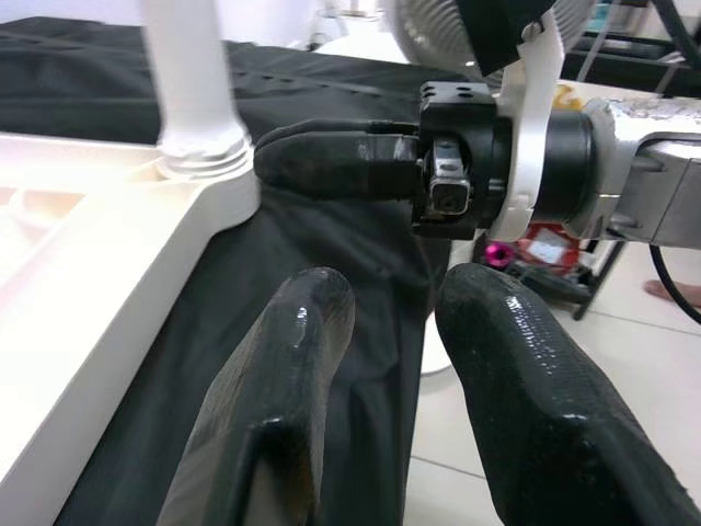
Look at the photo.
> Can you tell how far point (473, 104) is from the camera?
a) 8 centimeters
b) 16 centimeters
b) 16 centimeters
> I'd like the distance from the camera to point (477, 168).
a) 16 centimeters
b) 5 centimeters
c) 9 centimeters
a) 16 centimeters
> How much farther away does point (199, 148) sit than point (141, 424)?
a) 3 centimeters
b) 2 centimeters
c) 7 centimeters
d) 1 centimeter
c) 7 centimeters
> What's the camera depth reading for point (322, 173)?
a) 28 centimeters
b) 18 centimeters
b) 18 centimeters
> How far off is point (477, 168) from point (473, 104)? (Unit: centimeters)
2 centimeters
